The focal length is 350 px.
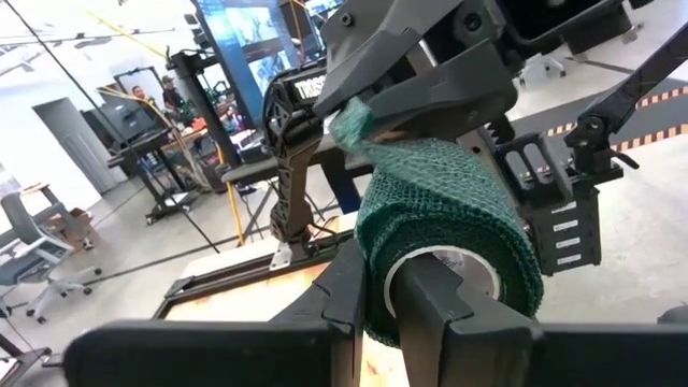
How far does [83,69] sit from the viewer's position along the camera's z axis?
13.012ft

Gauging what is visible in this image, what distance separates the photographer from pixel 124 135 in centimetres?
351.3

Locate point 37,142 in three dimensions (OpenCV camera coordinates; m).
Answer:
(-3.797, -0.665, 4.221)

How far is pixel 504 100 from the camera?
0.14 m

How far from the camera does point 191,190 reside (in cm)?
404.5

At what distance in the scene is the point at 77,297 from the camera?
3128 mm

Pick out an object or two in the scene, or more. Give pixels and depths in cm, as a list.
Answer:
- bandage roll (446, 242): 8.5 cm

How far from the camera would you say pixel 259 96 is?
1.05 metres

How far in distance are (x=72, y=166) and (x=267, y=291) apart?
5233 mm

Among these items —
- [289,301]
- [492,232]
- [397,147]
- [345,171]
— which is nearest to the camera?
[492,232]

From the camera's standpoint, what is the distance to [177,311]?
2.662ft

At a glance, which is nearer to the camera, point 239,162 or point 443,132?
point 443,132

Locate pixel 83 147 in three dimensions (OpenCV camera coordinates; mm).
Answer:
(-3593, -666, 4697)

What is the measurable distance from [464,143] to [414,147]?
5.7cm

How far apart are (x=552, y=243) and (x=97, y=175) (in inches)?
224.57

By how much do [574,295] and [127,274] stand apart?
3449 millimetres

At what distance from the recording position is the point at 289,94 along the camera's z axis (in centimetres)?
40.8
